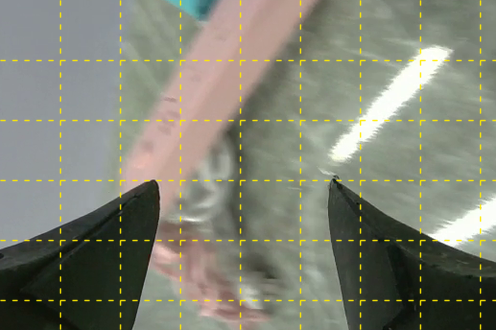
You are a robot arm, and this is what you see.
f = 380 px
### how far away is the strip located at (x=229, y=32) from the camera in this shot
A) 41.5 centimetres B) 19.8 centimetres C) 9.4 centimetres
B

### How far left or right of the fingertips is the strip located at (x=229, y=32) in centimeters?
Left 0.9 centimetres

